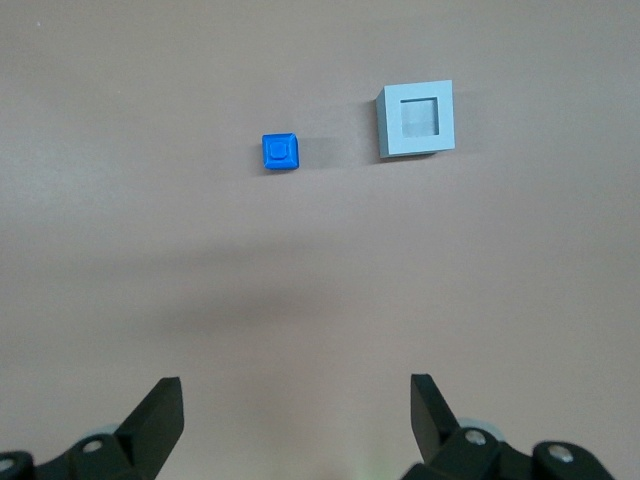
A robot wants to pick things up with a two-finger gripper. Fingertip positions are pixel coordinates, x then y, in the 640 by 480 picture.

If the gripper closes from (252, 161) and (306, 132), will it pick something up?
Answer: Yes

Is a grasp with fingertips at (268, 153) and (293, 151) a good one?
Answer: No

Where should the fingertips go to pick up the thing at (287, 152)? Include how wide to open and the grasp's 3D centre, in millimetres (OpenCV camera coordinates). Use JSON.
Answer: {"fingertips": [[257, 154], [304, 150]], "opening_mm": 66, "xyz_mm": [-62, -126, 550]}

